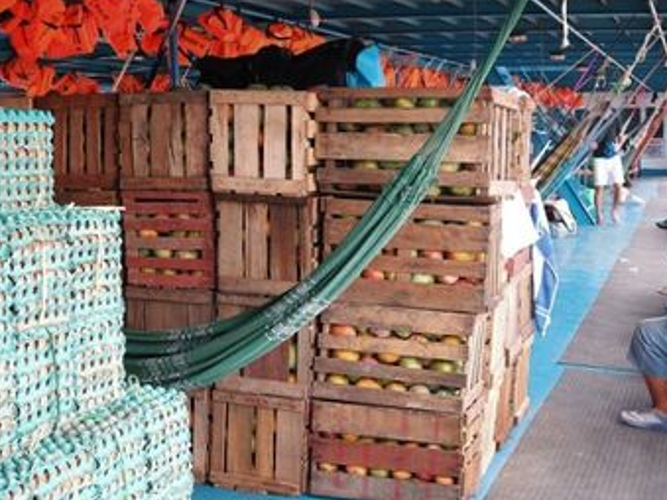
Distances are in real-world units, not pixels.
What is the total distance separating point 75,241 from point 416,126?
2.06m

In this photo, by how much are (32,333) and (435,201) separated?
7.74 feet

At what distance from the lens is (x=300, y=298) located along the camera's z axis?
4561 mm

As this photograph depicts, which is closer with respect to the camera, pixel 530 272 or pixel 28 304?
pixel 28 304

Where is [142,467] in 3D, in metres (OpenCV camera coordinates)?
(-0.76, 0.87, 3.73)

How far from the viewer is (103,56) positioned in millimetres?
16540

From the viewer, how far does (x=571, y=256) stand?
14.2 meters

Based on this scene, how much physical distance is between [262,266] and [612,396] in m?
3.14

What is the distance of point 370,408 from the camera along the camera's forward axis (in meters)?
4.99

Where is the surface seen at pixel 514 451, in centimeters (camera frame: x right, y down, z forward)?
(109, 122, 579)

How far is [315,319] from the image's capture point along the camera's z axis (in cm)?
507

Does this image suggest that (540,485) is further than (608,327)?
No

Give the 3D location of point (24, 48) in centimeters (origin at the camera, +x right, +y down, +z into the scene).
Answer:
(-259, -169, 789)

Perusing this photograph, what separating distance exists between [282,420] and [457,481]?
0.98 m

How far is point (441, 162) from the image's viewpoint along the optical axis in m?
4.75

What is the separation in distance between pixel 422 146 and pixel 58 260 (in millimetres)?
2042

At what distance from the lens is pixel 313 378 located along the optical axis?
511 cm

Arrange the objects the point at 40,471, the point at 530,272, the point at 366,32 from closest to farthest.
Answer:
1. the point at 40,471
2. the point at 530,272
3. the point at 366,32

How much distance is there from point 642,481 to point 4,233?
3.73 meters

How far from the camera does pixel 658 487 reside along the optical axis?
5.18 meters

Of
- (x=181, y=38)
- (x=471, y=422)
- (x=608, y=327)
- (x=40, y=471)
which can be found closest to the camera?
(x=40, y=471)

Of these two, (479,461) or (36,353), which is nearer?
(36,353)

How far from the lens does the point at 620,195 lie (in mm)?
21188
